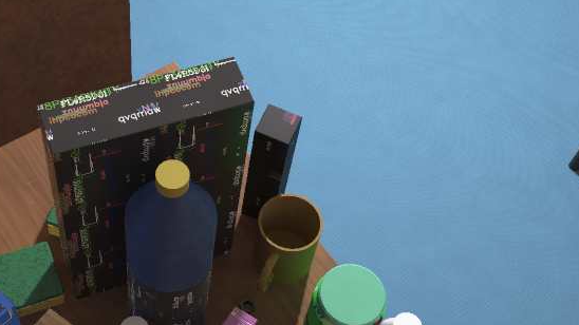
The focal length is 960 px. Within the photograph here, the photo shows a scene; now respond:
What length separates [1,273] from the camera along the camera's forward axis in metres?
1.074

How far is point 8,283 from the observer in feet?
3.508

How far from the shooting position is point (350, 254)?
212.9cm

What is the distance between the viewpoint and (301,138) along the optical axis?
2274mm

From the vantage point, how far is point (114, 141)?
2.796 ft

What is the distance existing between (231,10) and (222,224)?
1.451 meters

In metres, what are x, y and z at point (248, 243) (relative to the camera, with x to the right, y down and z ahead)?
(-0.049, 0.098, 1.164)

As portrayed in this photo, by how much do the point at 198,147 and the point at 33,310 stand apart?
0.316 meters

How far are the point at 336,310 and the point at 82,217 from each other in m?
0.281

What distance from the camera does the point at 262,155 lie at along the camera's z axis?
1.060m

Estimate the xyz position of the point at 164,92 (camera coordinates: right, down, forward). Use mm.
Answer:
(-115, -65, 879)

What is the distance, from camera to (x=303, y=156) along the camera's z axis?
7.376 ft

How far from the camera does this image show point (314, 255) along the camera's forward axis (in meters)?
1.166

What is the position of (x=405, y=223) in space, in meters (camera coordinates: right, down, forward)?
(0.263, 0.138, 2.188)

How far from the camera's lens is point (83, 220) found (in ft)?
3.115
